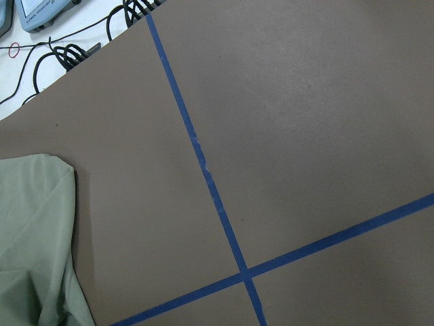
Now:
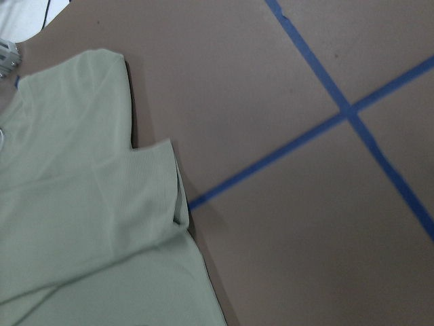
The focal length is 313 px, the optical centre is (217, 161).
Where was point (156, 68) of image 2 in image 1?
[99, 188]
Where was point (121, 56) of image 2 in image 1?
[71, 168]
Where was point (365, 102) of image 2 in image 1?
[259, 270]
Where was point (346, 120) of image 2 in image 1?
[242, 282]
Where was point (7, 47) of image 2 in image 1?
out of view
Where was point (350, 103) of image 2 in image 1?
[248, 267]
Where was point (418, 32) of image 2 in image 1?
[306, 217]
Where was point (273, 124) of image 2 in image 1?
[187, 269]
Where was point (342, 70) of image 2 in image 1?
[246, 235]
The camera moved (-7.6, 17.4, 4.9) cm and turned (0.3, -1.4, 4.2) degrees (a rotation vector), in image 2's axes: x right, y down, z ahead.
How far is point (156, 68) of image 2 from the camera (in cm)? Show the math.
In image 1: (99, 188)
Lens distortion: small
Without the rotation = (99, 188) rotated by (-0.3, 1.4, -4.2) degrees = (110, 198)
Disparity in y = 198 - 68 = 130 px
Pixels from centre = 198 - 161 = 37 px
Depth = (focal length * move down - pixels from centre * move ahead) / disparity = (313 * 17.4 - 37 * 4.9) / 130 = (5446.2 - 181.3) / 130 = 5264.9 / 130 = 40.5 cm
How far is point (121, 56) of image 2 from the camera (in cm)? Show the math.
In image 1: (71, 168)
Lens distortion: small
Without the rotation = (71, 168) rotated by (-0.3, 1.4, -4.2) degrees = (81, 180)
Disparity in y = 180 - 56 = 124 px
Pixels from centre = 180 - 161 = 19 px
Depth = (focal length * move down - pixels from centre * move ahead) / disparity = (313 * 17.4 - 19 * 4.9) / 124 = (5446.2 - 93.1) / 124 = 5353.1 / 124 = 43.2 cm
